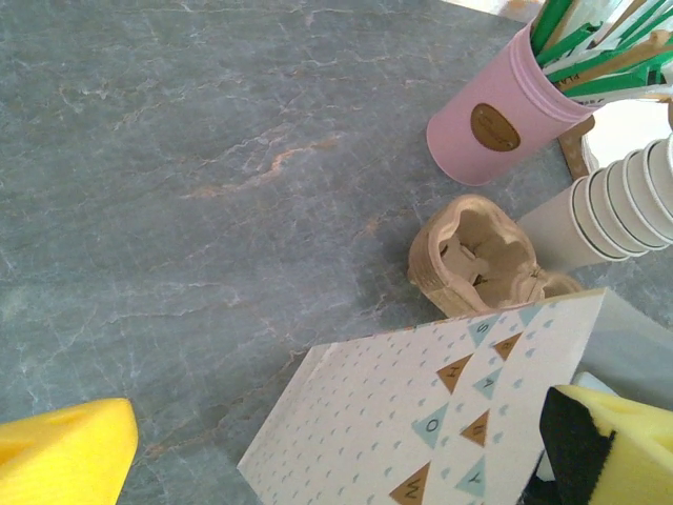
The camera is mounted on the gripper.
Q: relative to the cartoon-printed paper bag seen at x=365, y=433, is the pink cup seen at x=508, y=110 left or right in the picture?
A: right
Q: After a forward step of 2 inches, would the gripper's fingertips sit short of the cartoon-printed paper bag seen at x=365, y=433?
A: yes
Q: quick depth q: does the cartoon-printed paper bag seen at x=365, y=433 need to go farther from the cam or closer to the cam to get to the pink cup?
A: farther
Q: In this photo, which way must the cartoon-printed paper bag seen at x=365, y=433 travel vertically to reach the pink cup: up or down?
A: up
